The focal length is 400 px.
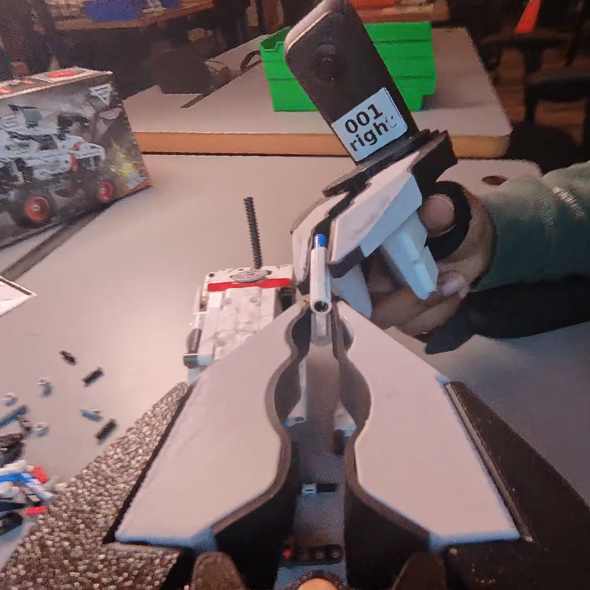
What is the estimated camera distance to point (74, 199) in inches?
22.47

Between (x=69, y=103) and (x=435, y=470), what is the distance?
60.7 cm

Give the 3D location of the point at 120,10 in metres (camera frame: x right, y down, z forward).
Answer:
(-1.056, -1.719, 2.887)

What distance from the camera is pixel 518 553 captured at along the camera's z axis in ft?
0.178

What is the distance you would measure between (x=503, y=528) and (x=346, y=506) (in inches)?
7.09

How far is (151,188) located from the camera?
2.101 feet

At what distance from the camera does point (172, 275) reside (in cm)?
44.5

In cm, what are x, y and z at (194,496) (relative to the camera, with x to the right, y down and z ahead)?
(-1.7, 3.6, 6.8)

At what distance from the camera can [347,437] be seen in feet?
0.840

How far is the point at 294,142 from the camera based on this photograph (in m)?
0.691

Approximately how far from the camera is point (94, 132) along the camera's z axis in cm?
56.8

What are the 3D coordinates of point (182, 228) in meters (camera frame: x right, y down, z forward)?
(-0.136, -0.076, 0.530)

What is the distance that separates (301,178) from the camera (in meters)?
0.625

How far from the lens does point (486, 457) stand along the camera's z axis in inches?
2.81
